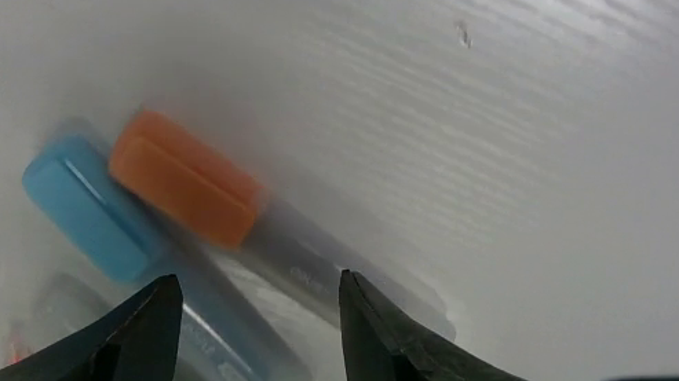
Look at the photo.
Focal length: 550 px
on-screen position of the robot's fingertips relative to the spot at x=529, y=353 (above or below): above
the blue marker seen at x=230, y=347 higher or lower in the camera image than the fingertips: lower
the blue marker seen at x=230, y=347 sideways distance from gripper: 11 mm left
